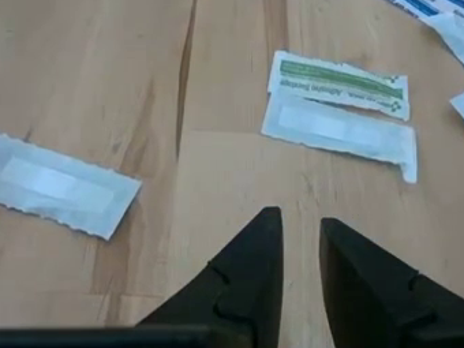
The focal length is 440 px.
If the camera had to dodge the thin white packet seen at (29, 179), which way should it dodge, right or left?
right
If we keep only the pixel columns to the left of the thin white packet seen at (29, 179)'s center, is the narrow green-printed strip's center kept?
no
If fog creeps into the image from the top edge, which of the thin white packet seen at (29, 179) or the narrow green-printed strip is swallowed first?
the narrow green-printed strip
